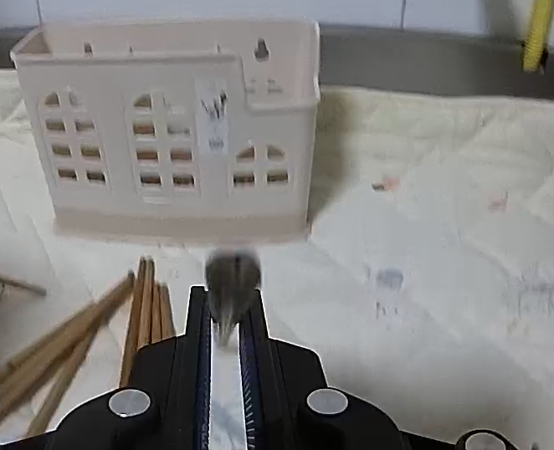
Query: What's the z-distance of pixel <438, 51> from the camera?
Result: around 40.3 cm
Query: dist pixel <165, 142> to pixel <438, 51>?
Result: around 24.4 cm
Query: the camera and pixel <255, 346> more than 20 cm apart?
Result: no
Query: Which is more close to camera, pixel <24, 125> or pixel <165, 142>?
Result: pixel <165, 142>
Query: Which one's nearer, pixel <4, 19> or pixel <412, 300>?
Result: pixel <412, 300>
